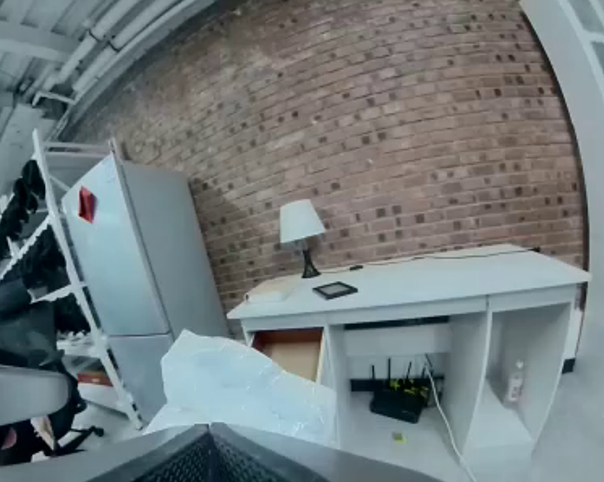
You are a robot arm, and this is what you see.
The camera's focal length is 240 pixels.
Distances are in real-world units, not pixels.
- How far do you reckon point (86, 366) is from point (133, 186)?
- Approx. 174.9 centimeters
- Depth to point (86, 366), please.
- Approx. 136.2 centimeters
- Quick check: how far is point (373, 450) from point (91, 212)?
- Approx. 174.1 centimeters
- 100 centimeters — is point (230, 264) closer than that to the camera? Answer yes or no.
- No
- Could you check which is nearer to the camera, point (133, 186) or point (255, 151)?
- Point (133, 186)
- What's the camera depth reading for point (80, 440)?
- Approx. 68.2 centimeters
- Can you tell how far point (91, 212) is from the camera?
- Approx. 89.1 centimeters
